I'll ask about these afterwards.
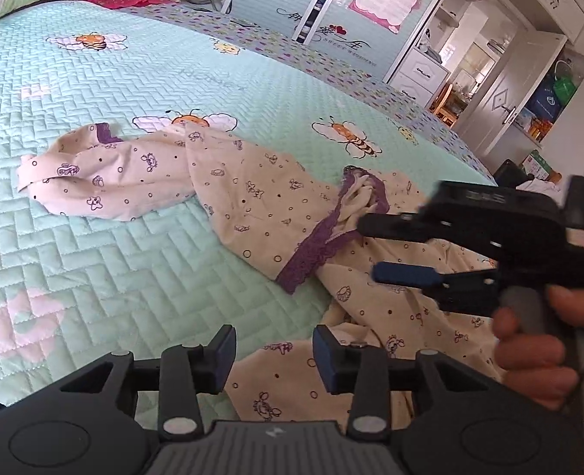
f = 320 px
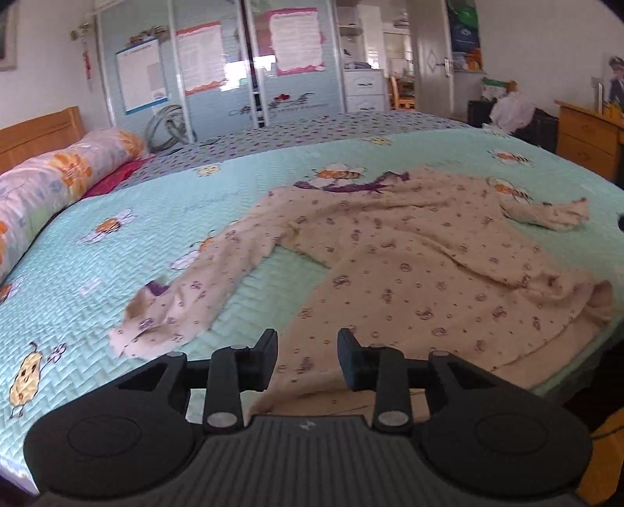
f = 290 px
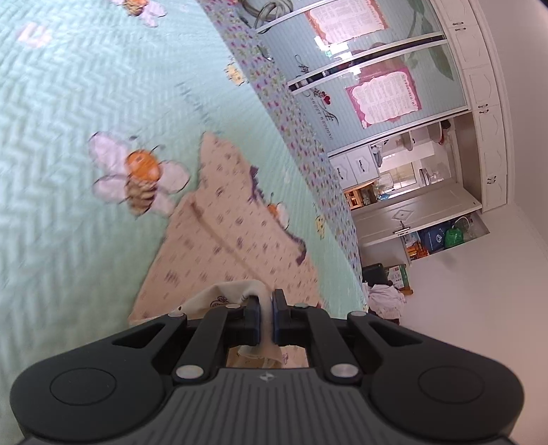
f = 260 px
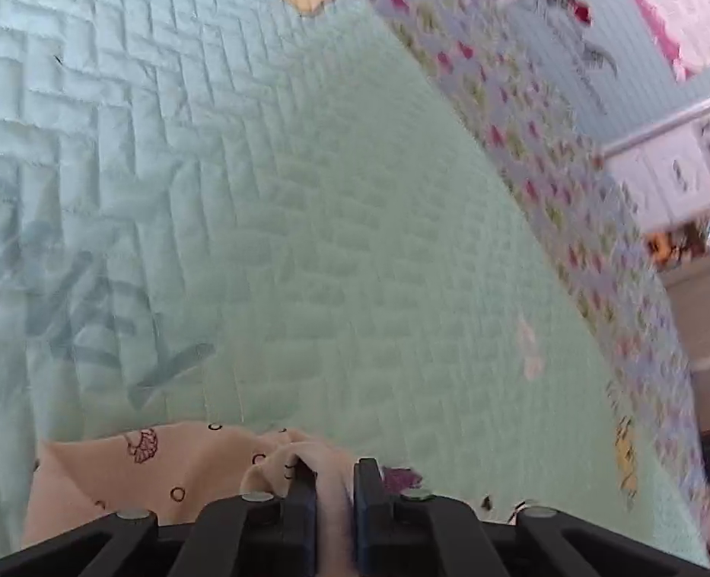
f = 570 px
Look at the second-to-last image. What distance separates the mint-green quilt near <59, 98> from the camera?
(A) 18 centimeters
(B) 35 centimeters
A
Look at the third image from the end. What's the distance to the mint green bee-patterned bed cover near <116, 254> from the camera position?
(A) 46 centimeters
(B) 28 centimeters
A
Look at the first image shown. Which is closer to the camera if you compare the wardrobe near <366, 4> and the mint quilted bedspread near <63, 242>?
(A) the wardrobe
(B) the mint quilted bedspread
B
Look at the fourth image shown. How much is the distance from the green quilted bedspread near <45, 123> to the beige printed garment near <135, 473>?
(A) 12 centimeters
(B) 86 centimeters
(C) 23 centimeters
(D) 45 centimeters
A
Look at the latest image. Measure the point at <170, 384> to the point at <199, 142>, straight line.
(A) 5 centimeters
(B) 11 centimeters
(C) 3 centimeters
B
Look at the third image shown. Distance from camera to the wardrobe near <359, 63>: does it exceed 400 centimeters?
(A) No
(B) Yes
A
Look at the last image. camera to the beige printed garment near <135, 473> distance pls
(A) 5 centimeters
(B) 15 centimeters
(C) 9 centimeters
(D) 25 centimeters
B
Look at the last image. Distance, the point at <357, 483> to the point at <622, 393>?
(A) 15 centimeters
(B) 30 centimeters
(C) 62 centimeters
C
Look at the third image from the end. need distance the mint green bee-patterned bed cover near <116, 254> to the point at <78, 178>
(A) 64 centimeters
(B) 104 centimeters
A
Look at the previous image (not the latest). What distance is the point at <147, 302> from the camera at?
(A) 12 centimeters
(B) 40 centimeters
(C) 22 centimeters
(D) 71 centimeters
C
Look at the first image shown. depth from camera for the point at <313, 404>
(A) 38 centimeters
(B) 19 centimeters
B
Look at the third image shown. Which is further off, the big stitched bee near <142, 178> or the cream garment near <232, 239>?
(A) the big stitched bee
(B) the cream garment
B
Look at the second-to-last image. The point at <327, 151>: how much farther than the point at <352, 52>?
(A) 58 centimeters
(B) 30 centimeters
A
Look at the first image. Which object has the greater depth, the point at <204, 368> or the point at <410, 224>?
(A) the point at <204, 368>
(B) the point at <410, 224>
B
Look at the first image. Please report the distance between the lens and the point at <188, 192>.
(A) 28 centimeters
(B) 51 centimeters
A
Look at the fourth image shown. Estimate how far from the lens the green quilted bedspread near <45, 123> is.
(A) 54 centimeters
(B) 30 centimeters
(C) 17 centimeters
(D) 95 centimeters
C
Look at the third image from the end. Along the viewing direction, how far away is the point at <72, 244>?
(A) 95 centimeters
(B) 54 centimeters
B
